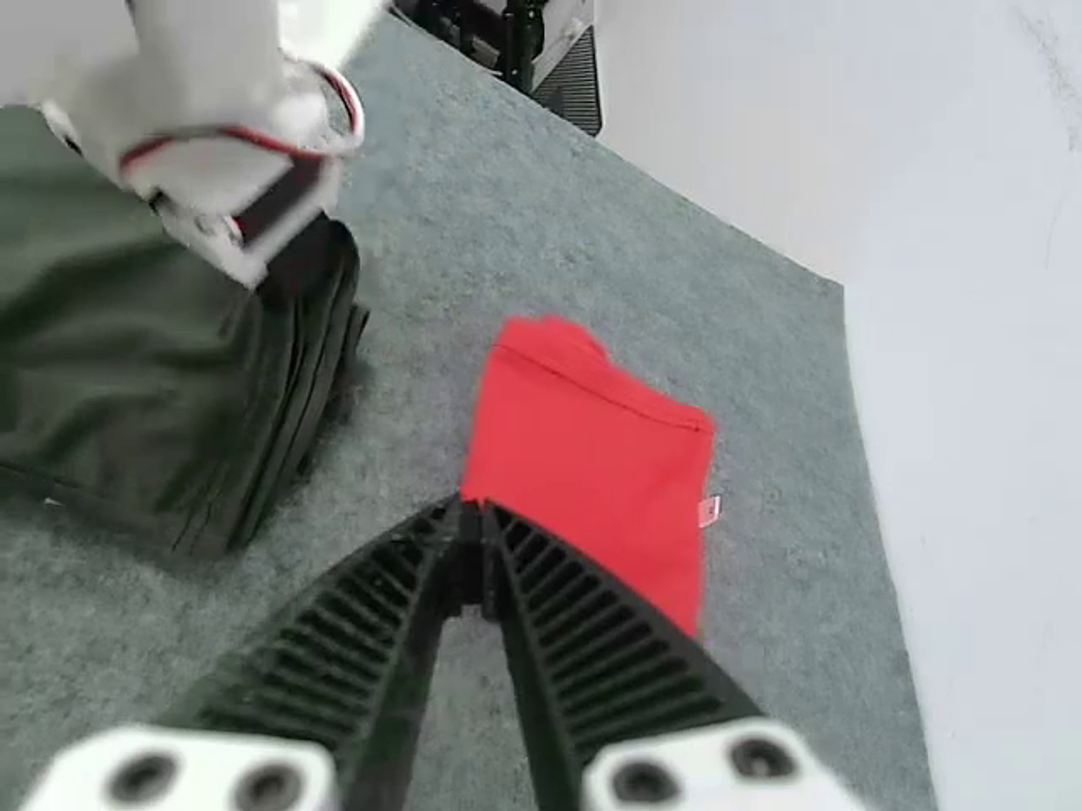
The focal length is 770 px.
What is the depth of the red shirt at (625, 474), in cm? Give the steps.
True size: about 15.1 cm
Edges: (480, 387), (708, 524)
Size in the image = sqrt((708 - 480)^2 + (524 - 387)^2) = 266 px
Depth = focal length * true size / size in the image = 770 * 15.1 / 266 = 43.7 cm
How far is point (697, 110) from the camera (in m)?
1.066
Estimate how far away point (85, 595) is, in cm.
28.1
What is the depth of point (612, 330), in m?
0.524
